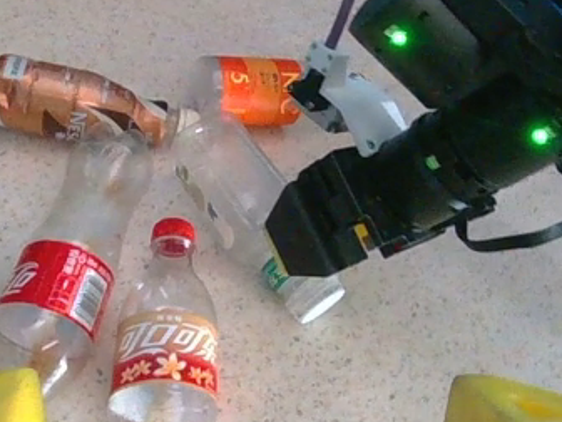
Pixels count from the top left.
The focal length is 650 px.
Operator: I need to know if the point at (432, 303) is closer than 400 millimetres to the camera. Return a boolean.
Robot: False
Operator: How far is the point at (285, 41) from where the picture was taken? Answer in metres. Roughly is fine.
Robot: Close to 0.67 metres.
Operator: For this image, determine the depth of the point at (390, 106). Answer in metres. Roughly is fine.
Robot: Maybe 0.39 metres.
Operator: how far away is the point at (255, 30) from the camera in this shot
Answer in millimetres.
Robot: Looks like 669 millimetres.
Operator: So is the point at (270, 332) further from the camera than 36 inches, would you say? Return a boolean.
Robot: False
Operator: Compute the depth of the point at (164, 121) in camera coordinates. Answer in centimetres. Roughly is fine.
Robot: Somewhere near 51 centimetres.
